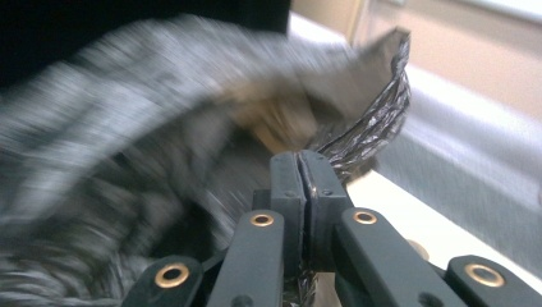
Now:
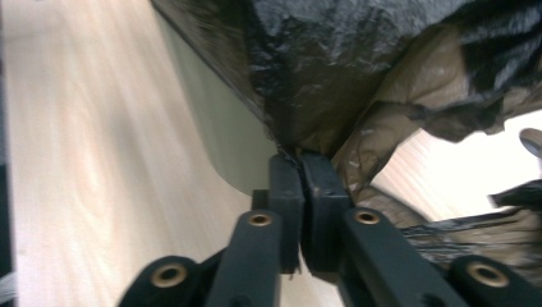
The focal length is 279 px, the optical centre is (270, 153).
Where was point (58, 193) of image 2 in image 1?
out of view
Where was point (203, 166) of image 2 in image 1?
out of view
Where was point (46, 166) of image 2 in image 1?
out of view
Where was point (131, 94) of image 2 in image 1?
out of view
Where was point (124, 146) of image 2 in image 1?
out of view
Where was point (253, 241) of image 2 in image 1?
on the gripper
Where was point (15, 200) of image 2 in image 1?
out of view
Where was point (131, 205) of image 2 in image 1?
out of view
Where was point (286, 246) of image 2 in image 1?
on the gripper
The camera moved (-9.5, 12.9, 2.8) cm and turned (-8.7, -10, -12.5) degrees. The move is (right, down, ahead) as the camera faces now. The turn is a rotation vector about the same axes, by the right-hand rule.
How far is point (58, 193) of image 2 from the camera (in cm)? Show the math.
In image 1: out of view, so can't triangulate
Depth by eye ≈ 24.4 cm
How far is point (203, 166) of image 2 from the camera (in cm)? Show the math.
In image 1: out of view, so can't triangulate
Depth by eye ≈ 27.0 cm
